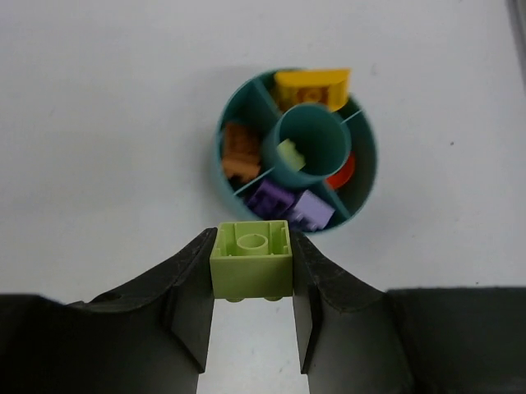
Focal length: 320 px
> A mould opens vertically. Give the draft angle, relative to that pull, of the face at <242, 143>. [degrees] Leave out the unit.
54
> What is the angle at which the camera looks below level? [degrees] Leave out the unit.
73
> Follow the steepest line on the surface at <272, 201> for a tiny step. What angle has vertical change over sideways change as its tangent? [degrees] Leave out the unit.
69
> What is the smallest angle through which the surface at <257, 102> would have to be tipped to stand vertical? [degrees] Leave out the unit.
2
